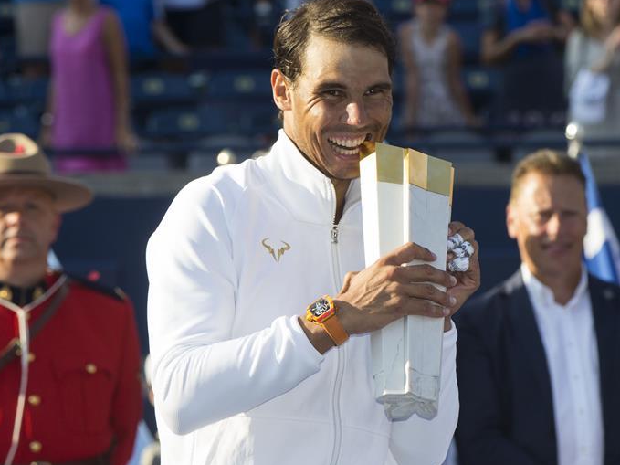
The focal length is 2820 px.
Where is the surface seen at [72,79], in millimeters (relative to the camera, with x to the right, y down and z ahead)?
(-1425, -921, 16927)

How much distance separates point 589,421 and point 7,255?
214cm

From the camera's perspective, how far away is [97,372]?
9.86 m

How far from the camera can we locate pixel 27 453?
9.43 meters

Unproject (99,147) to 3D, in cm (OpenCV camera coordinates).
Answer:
(-126, -51, 1693)

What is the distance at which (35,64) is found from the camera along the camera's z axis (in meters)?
19.4

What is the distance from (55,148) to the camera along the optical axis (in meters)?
16.4

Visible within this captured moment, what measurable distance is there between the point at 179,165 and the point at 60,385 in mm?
8002

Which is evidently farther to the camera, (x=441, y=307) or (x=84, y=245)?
(x=84, y=245)

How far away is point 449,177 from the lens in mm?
5740

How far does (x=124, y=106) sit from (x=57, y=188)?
634 cm

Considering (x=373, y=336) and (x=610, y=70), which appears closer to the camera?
(x=373, y=336)

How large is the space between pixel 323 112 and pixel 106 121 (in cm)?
1133

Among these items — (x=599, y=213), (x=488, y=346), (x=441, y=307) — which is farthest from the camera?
(x=599, y=213)

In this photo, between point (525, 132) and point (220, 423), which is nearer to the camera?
point (220, 423)

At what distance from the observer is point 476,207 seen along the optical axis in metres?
15.9

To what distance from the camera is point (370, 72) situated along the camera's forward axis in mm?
5817

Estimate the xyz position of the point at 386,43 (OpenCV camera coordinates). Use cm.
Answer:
(16, -40, 593)

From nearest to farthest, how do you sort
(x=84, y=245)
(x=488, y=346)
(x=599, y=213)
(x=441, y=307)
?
(x=441, y=307)
(x=488, y=346)
(x=599, y=213)
(x=84, y=245)

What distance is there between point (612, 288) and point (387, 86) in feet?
13.6

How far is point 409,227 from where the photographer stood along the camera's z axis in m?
5.46

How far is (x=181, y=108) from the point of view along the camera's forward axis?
19.5 metres

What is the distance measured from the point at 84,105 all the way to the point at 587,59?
3.03m
